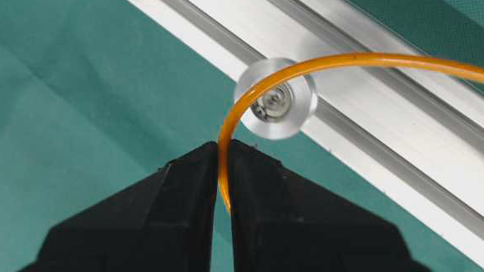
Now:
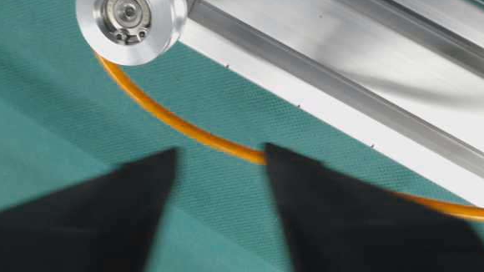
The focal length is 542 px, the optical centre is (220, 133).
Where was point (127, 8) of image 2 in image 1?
[273, 96]
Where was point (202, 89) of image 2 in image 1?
[296, 164]
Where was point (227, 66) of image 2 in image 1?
[329, 150]
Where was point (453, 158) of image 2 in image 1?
out of view
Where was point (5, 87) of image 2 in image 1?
[127, 137]
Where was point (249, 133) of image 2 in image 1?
hidden
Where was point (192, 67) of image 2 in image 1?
[291, 145]
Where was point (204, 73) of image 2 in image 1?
[301, 152]
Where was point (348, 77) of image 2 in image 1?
[428, 173]
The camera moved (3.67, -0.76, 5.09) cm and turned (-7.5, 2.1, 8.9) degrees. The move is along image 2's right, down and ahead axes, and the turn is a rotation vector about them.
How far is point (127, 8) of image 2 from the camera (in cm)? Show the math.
In image 1: (273, 96)
Lens distortion: small
With the camera's turn undone = (273, 96) rotated by (7.5, -2.1, -8.9) degrees = (242, 18)
Disparity in x = 242 - 127 = 115 px
Pixels from centre = 242 - 220 = 22 px
Depth = (focal length × move right - pixels from centre × move ahead) / disparity = (542 × 3.67 - 22 × 5.09) / 115 = (1989.14 - 111.98) / 115 = 1877.16 / 115 = 16.3 cm
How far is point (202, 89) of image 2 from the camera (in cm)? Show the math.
In image 1: (296, 164)
Lens distortion: small
With the camera's turn undone = (296, 164) rotated by (7.5, -2.1, -8.9) degrees = (274, 83)
Disparity in x = 274 - 202 = 72 px
Pixels from centre = 274 - 220 = 54 px
Depth = (focal length × move right - pixels from centre × move ahead) / disparity = (542 × 3.67 - 54 × 5.09) / 72 = (1989.14 - 274.86) / 72 = 1714.28 / 72 = 23.8 cm
